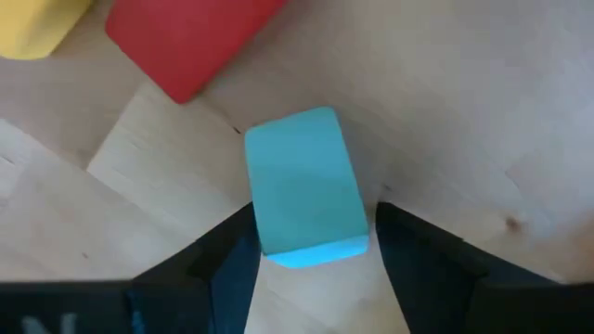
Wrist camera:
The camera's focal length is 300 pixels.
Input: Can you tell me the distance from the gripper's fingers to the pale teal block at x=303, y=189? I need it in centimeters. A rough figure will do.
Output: approx 3 cm
